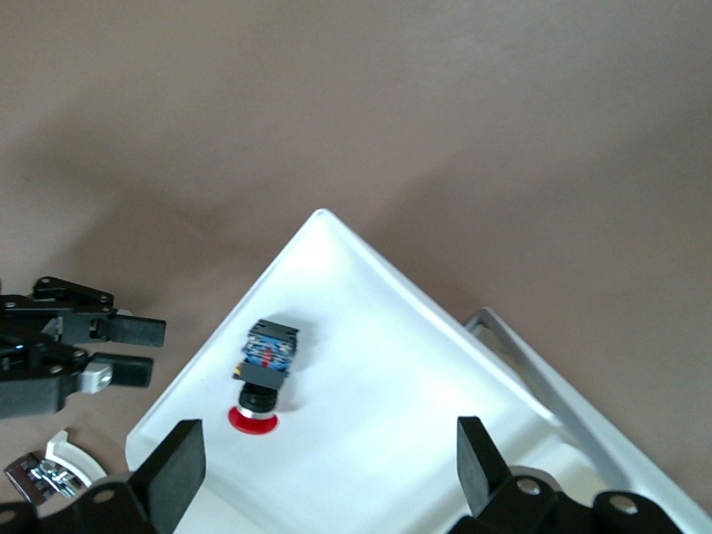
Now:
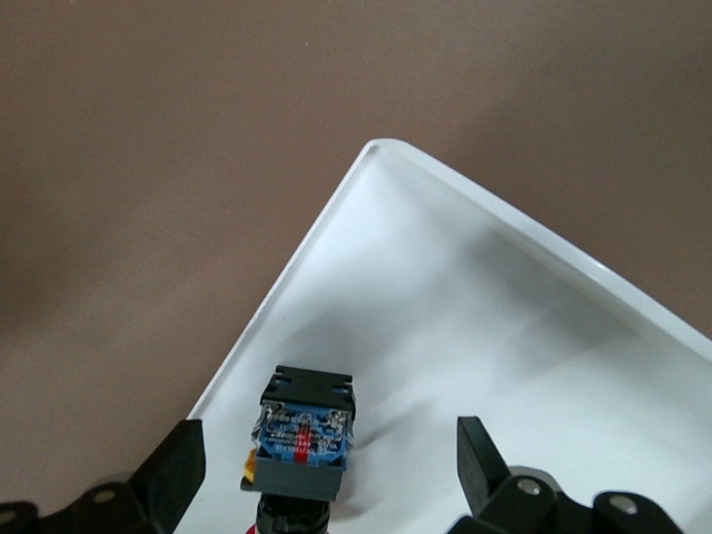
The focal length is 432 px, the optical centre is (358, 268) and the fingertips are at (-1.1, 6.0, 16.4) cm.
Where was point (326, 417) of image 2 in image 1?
[280, 345]
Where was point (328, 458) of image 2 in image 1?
[278, 367]
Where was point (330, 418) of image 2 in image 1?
[282, 346]
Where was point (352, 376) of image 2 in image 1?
[298, 329]
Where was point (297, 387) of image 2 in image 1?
[268, 330]
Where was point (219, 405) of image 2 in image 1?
[226, 336]
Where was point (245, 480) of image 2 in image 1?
[235, 374]
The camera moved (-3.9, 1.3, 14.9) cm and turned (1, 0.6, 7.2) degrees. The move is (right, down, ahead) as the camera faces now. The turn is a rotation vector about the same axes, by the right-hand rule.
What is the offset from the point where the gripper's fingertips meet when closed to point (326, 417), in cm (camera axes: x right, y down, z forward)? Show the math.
In image 1: (280, 345)
Lens distortion: small
With the camera's turn undone = (280, 345) rotated by (-1, -0.6, -7.2) degrees = (286, 362)
Shift in y = 362 - 417 = -55 px
Pixels from centre = 362 - 268 = 94 px
Depth = (focal length * move down - pixels from centre * move ahead) / shift = (432 * 1.3 - 94 * 14.9) / (-55) = (561.6 - 1400.6) / (-55) = -839 / (-55) = 15.3 cm
Right of the camera = (x - centre x) * depth / focal length = (326 - 358) * 15.3 / 432 = -1.1 cm
Down from the camera = (y - centre y) * depth / focal length = (417 - 268) * 15.3 / 432 = 5.3 cm
From the fingertips = (right, down, depth) - fingertips = (-1.1, 5.3, 15.3) - (-1.1, 6.0, 16.4) = (0.0, -0.7, -1.1) cm
Between the fingers? yes
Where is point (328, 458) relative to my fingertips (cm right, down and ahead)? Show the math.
In image 1: (278, 367)
Lens distortion: small
With the camera's turn undone = (278, 367) rotated by (-1, -0.6, -7.2) degrees = (287, 385)
Shift in y = 385 - 458 = -73 px
Pixels from centre = 385 - 268 = 117 px
Depth = (focal length * move down - pixels from centre * move ahead) / shift = (432 * 1.3 - 117 * 14.9) / (-73) = (561.6 - 1743.3) / (-73) = -1181.7 / (-73) = 16.2 cm
Right of the camera = (x - centre x) * depth / focal length = (328 - 358) * 16.2 / 432 = -1.1 cm
Down from the camera = (y - centre y) * depth / focal length = (458 - 268) * 16.2 / 432 = 7.1 cm
From the fingertips = (right, down, depth) - fingertips = (-1.1, 7.1, 16.2) - (-1.1, 6.0, 16.4) = (0.0, 1.1, -0.2) cm
Between the fingers? maybe
